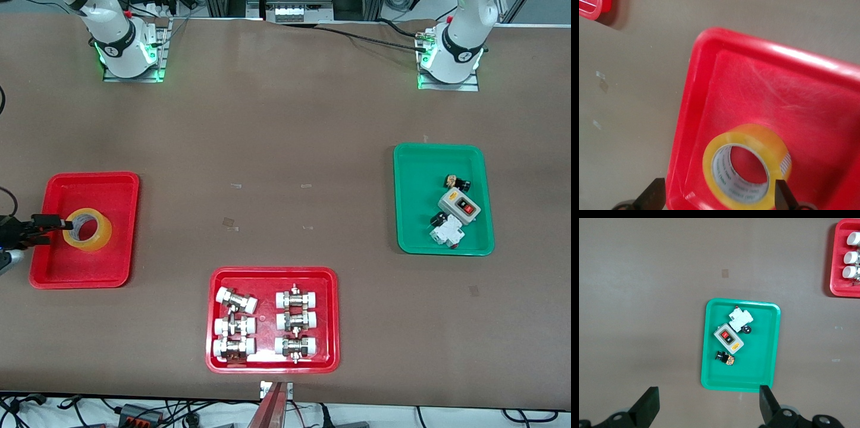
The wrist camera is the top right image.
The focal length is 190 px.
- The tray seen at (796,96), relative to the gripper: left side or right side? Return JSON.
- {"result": "right"}
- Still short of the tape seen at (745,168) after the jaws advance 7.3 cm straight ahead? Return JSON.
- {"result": true}
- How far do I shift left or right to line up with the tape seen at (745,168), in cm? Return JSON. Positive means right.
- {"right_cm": 2.9}
